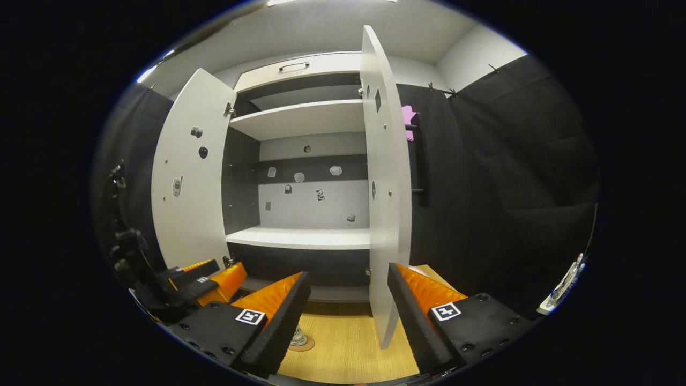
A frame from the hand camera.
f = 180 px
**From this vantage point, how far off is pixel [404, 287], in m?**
The depth is 0.099 meters.

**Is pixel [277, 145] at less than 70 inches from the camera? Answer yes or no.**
Yes.

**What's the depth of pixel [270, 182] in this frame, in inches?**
Around 30.8 inches.

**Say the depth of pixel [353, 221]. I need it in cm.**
It's about 78.3 centimeters away.

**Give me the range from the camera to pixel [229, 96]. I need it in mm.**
Maybe 406 millimeters.

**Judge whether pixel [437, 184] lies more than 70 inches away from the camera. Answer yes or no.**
No.

